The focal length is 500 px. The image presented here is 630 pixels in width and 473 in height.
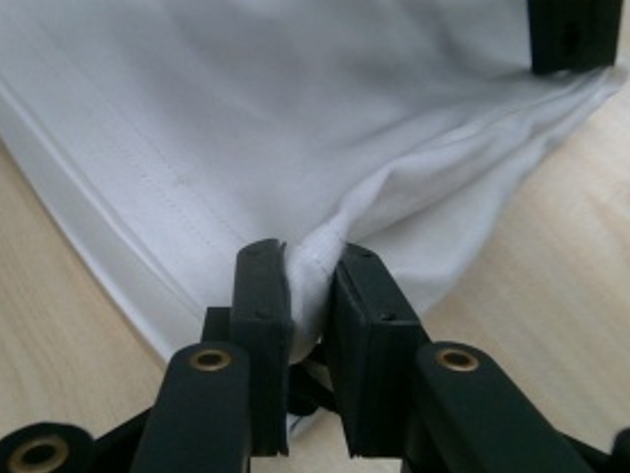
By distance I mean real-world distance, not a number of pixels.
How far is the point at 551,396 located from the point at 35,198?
0.161 meters

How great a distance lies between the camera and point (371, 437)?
78 mm

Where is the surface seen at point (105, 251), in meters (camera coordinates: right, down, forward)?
(-0.055, 0.004, 0.125)

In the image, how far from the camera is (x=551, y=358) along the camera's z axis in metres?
0.150

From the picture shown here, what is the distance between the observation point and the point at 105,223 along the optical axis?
12.4cm

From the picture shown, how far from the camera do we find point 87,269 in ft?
0.438

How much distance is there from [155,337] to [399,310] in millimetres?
69

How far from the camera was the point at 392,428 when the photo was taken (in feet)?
0.255

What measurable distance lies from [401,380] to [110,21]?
0.162 meters

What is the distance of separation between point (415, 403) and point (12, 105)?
0.490 feet

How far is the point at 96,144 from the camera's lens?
13.9 centimetres

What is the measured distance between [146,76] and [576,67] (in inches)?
5.34

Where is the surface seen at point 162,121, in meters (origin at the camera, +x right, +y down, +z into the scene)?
(-0.047, -0.036, 0.149)

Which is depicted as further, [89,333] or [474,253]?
[474,253]

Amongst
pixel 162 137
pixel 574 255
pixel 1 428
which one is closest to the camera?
pixel 1 428

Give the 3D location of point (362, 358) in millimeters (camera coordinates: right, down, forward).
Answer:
(7, 18, 76)

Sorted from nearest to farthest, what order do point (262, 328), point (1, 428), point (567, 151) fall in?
1. point (262, 328)
2. point (1, 428)
3. point (567, 151)

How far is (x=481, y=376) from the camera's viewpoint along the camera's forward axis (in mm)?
68

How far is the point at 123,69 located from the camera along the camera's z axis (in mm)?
162

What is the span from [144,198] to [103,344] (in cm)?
4.1

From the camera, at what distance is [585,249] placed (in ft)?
0.567

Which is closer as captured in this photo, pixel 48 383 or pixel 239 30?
pixel 48 383

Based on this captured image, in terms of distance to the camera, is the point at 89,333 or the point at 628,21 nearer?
the point at 89,333
